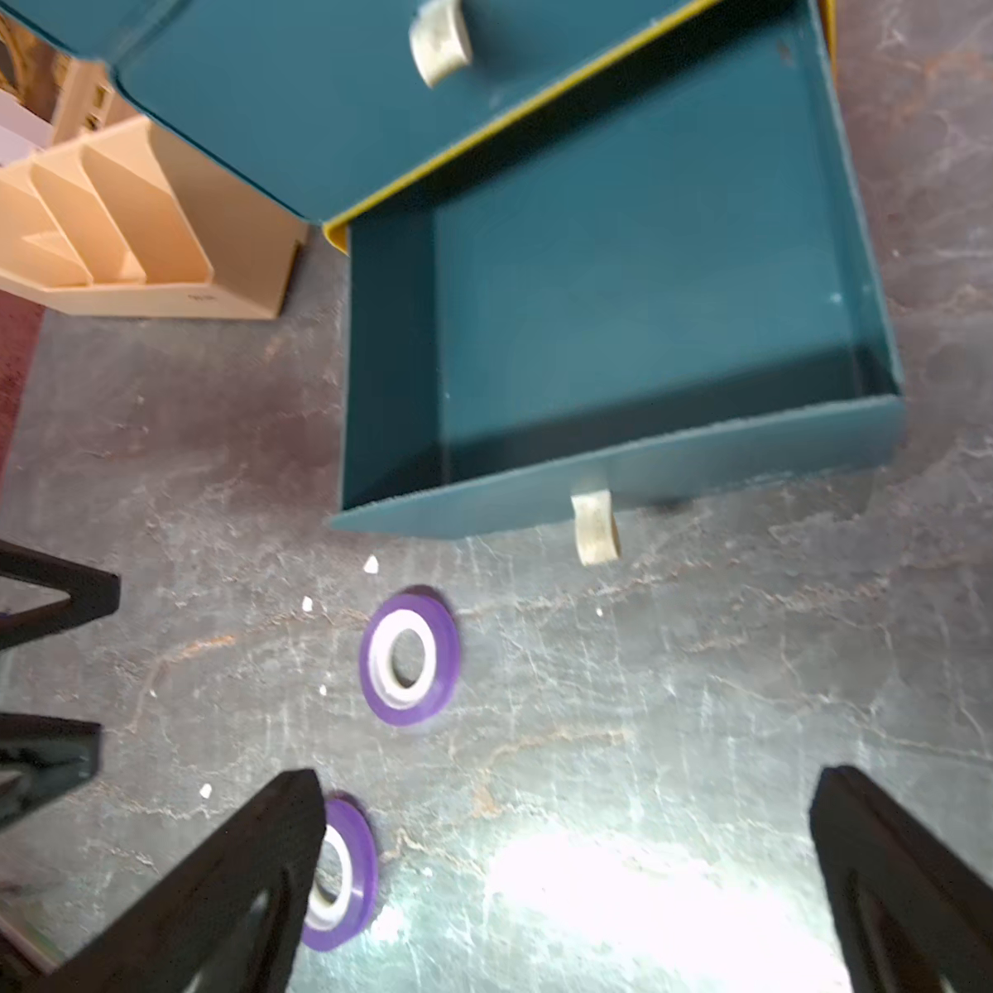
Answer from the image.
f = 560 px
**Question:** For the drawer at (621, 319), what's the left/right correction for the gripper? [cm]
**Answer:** right by 2.4

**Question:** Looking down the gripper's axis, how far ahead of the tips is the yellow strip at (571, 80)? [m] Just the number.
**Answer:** 0.147

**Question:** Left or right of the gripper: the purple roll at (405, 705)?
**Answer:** left

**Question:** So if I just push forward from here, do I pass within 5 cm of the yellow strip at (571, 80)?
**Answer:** no

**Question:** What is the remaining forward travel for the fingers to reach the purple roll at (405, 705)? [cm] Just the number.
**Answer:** 11.7

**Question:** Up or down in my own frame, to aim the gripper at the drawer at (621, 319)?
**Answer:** up

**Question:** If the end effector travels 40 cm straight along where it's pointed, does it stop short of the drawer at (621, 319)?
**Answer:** no

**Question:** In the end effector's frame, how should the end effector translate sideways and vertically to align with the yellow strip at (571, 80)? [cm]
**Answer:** right by 0.2, up by 11.6

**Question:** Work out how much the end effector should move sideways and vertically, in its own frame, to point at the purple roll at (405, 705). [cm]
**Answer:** left by 6.9, down by 10.3

